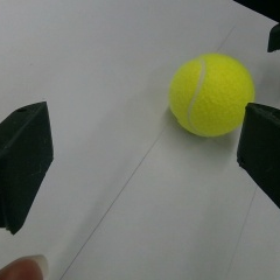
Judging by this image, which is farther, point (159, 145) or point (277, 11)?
point (277, 11)

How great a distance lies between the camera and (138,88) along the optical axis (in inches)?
9.64

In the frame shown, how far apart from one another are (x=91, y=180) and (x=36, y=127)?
0.337ft

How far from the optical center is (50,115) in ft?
0.68

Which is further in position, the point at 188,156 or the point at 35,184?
the point at 188,156

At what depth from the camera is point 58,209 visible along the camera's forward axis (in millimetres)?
171

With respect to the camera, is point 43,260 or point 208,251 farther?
point 208,251

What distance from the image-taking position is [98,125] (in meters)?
0.21

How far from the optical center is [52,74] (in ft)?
0.75

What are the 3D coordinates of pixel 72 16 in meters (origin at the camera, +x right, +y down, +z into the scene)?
(-0.075, -0.137, 0.277)

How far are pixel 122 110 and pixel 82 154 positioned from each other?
5.7cm

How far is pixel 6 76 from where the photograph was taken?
21.7cm

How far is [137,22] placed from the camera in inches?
11.72

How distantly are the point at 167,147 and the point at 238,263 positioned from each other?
100 mm

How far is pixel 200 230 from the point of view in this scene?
0.19 meters

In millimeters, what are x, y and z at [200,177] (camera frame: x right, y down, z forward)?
(49, 31, 210)

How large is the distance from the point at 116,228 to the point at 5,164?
0.12 meters
